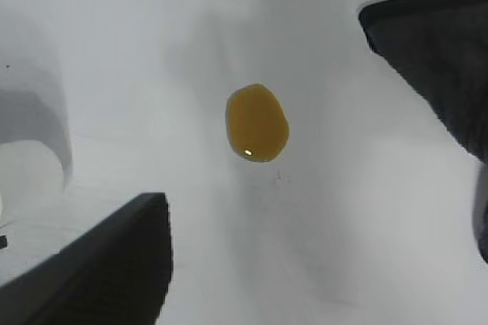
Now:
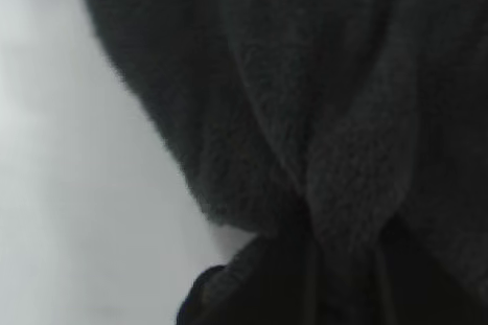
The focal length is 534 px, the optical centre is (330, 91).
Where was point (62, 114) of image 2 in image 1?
[112, 163]
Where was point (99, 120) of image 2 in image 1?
[128, 162]
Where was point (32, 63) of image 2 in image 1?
[97, 142]
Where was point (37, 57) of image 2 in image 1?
[98, 139]
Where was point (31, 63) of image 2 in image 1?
[96, 142]
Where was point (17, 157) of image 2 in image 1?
[96, 190]
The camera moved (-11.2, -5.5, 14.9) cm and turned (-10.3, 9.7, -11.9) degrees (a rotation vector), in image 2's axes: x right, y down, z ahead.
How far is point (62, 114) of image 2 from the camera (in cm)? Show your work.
Same point in image 1: (112, 163)
Lens distortion: small
With the camera's turn undone = (112, 163) rotated by (10.3, -9.7, 11.9) degrees = (-3, 9)
Parallax in y = 9 - 114 = -105 px
Pixels from centre = 9 - 91 = -82 px
Depth = (focal length · move down - pixels from centre · move ahead) / parallax = (534 · (-5.5) - (-82) · 14.9) / (-105) = (-2937 - (-1221.8)) / (-105) = -1715.2 / (-105) = 16.3 cm
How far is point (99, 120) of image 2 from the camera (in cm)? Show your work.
Same point in image 1: (128, 162)
Lens distortion: small
With the camera's turn undone = (128, 162) rotated by (10.3, -9.7, 11.9) degrees = (16, 11)
Parallax in y = 11 - 120 = -109 px
Pixels from centre = 11 - 91 = -80 px
Depth = (focal length · move down - pixels from centre · move ahead) / parallax = (534 · (-5.5) - (-80) · 14.9) / (-109) = (-2937 - (-1192)) / (-109) = -1745 / (-109) = 16.0 cm
